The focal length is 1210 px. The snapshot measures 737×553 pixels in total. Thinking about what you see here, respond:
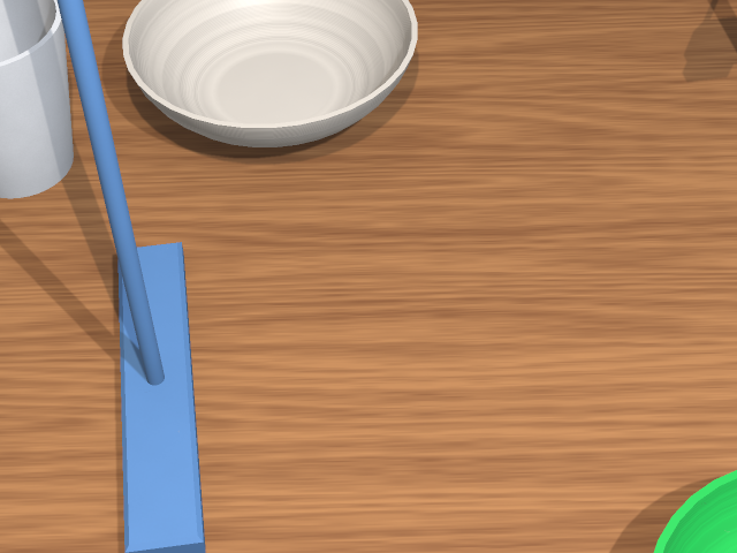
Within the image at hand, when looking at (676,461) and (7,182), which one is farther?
(7,182)

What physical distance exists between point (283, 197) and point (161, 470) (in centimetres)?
17.2

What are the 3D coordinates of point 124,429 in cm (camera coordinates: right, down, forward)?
(-10.0, 6.3, 49.3)

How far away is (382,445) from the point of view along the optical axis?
19.71 inches

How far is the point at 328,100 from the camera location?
64.2cm

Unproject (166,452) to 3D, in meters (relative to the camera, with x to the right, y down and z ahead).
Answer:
(-0.081, 0.071, 0.484)

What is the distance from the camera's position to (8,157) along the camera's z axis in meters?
0.575

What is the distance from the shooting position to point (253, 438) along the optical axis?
503 mm

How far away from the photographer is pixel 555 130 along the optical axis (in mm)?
630

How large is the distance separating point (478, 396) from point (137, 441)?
144 millimetres

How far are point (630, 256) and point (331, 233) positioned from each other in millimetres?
141

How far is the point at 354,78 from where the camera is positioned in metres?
0.651

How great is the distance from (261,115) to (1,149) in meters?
0.137

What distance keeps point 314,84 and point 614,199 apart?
0.564 ft

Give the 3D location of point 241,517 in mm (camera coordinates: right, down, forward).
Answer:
(-50, 96, 478)

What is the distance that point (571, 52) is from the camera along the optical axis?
674mm

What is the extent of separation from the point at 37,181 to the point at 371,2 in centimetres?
20.5

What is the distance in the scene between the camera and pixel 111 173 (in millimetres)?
417

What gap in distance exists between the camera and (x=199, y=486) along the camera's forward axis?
18.78 inches
